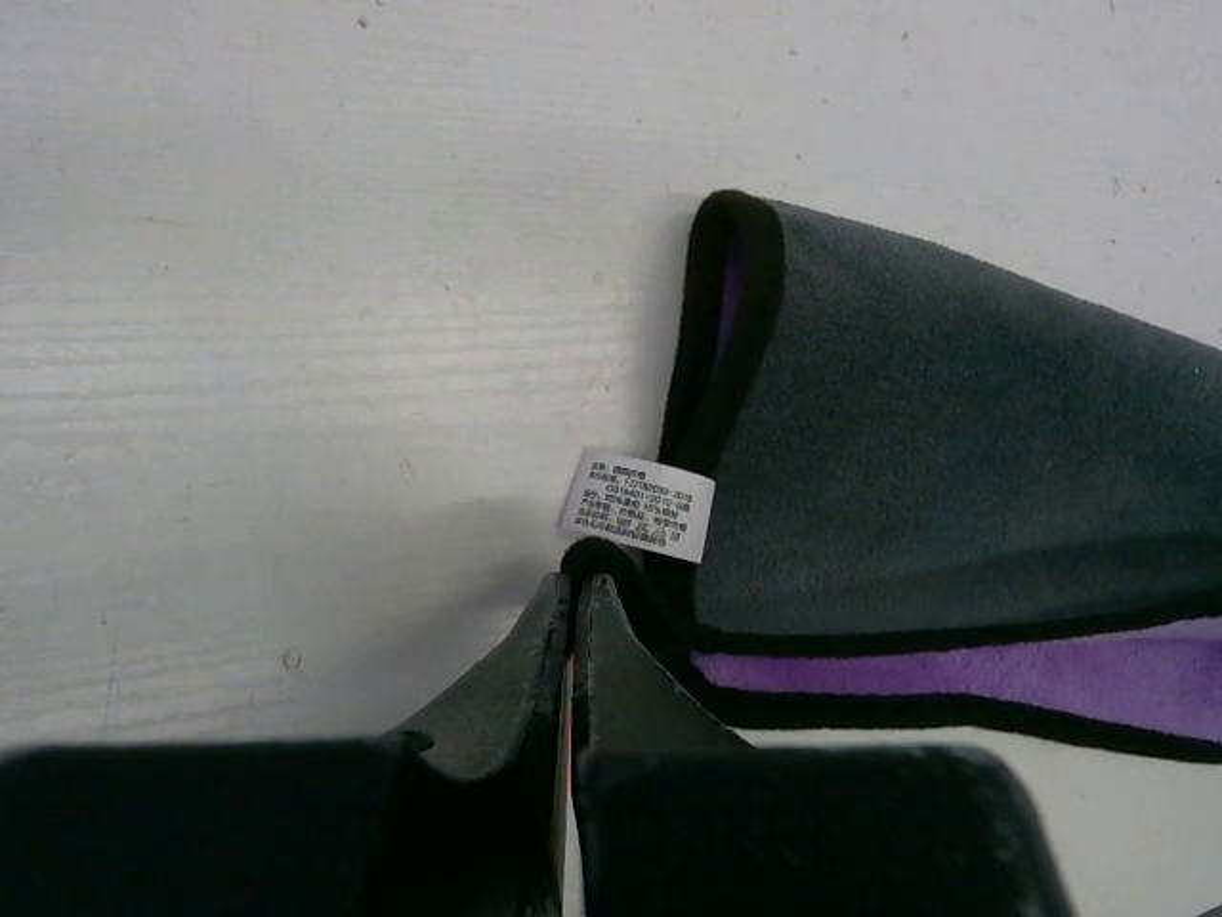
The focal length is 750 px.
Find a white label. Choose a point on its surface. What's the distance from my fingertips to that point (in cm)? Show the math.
Where the fingertips would meet: pixel (582, 588), depth ≈ 14.8 cm
White label: pixel (625, 501), depth ≈ 17.9 cm
Ahead = object depth − fingertip depth = 17.9 − 14.8 = 3.1 cm
Right of the fingertips ≈ 0.9 cm
Down from the fingertips ≈ -1.6 cm
Total distance = √(ahead² + right² + down²) = √(3.1² + 0.9² + (-1.6)²) = 3.6 cm
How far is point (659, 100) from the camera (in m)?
0.197
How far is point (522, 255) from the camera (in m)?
0.181
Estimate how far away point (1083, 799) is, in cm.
24.7
